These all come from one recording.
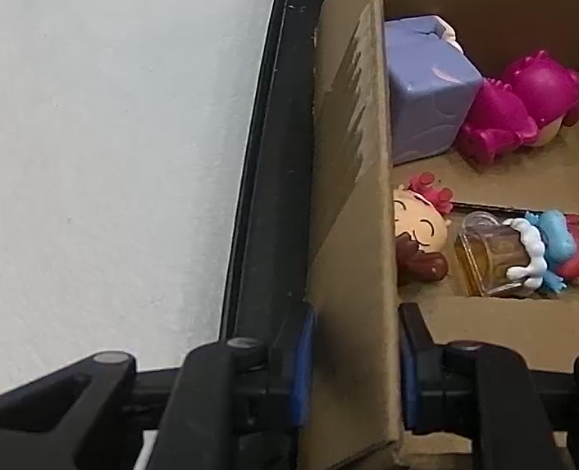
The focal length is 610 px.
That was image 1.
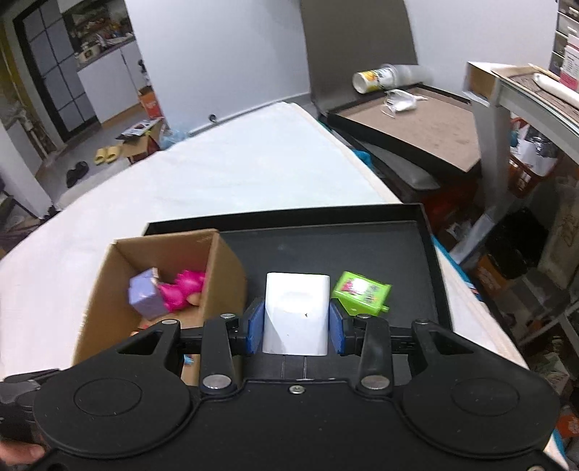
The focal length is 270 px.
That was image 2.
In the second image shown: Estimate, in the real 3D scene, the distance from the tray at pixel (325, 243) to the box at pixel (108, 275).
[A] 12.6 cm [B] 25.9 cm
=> B
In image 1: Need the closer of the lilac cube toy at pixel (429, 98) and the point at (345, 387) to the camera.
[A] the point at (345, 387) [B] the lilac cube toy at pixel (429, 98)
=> A
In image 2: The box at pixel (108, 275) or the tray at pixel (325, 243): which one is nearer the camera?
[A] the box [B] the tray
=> A
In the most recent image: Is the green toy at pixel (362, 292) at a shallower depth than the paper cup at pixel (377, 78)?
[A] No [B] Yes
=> B
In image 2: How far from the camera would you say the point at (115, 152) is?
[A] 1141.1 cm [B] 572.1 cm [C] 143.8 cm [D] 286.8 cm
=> C
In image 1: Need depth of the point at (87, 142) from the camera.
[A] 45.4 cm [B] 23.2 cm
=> B
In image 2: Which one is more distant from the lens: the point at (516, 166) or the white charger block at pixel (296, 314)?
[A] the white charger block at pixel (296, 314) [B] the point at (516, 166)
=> B
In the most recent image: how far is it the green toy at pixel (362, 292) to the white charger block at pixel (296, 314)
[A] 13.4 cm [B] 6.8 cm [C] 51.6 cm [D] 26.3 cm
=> A
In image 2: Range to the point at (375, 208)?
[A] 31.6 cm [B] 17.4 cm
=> A
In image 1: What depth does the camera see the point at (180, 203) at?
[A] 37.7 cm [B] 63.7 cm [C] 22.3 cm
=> C
